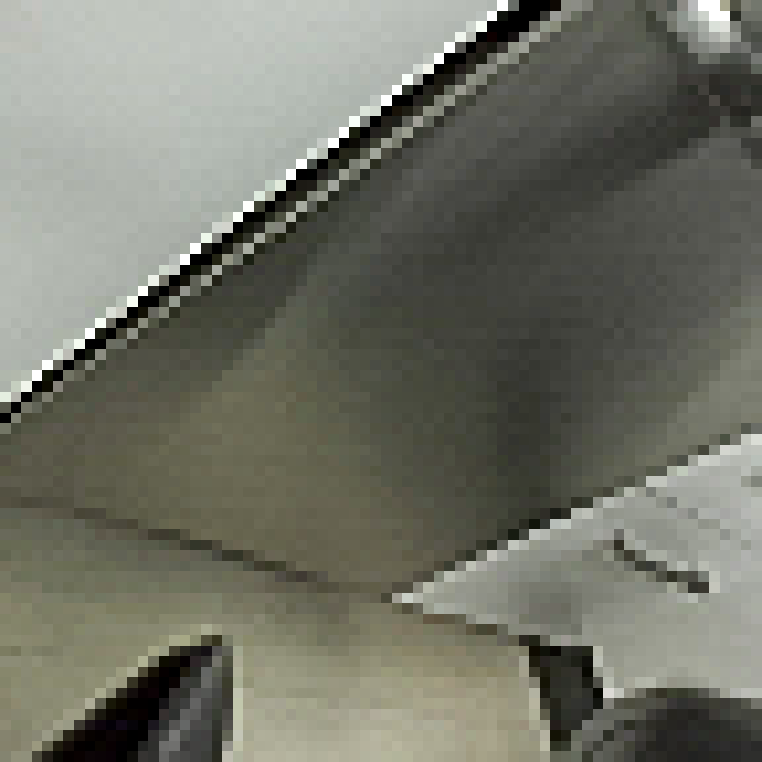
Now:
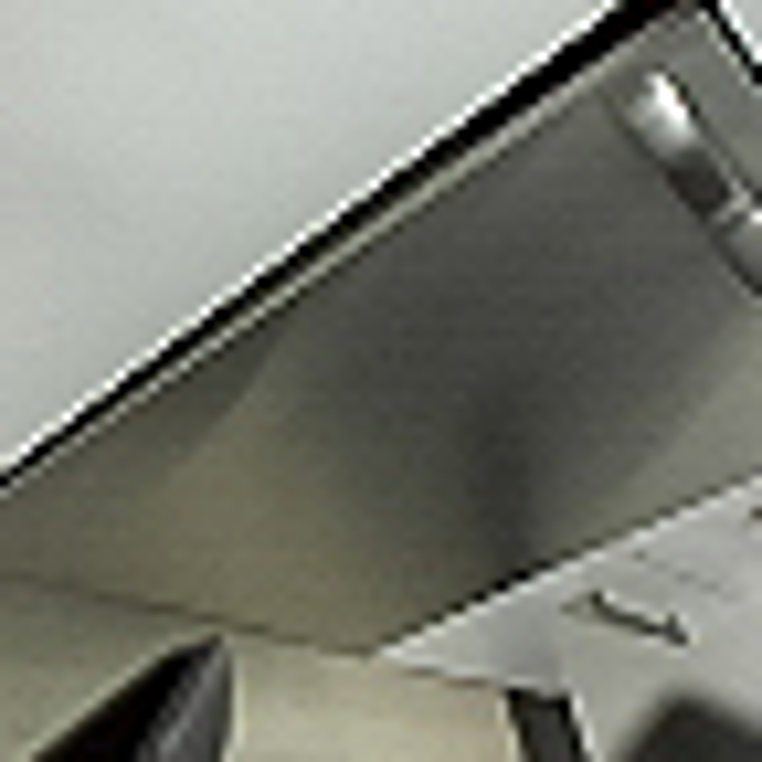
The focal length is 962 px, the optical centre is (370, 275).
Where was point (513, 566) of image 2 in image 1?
[530, 511]
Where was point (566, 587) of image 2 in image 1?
[583, 534]
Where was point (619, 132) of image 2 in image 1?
[652, 31]
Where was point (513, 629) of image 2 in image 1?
[531, 575]
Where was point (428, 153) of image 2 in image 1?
[457, 55]
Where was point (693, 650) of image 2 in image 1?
[713, 600]
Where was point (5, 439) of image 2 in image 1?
[32, 355]
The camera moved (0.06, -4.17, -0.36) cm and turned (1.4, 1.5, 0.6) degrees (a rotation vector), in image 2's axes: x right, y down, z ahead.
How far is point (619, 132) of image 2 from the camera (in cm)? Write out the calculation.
Match in image 1: (652, 31)
Lens distortion: small
With the camera's turn undone = (652, 31) rotated by (-1.4, -1.5, -0.6) degrees = (621, 55)
Shift in y = 55 − 132 = -77 px
Pixels from centre = 55 − 275 = -220 px
Depth = (focal length × move down − pixels from centre × move ahead) ÷ shift = (962 × (-4.17) − (-220) × (-0.36)) ÷ (-77) = (-4011.54 − 79.2) ÷ (-77) = -4090.74 ÷ (-77) = 53.1 cm
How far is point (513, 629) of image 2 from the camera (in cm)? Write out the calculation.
Match in image 1: (531, 575)
Lens distortion: small
With the camera's turn undone = (531, 575) rotated by (-1.4, -1.5, -0.6) degrees = (510, 598)
Shift in y = 598 − 629 = -31 px
Pixels from centre = 598 − 275 = 323 px
Depth = (focal length × move down − pixels from centre × move ahead) ÷ shift = (962 × (-4.17) − 323 × (-0.36)) ÷ (-31) = (-4011.54 − (-116.28)) ÷ (-31) = -3895.26 ÷ (-31) = 125.7 cm
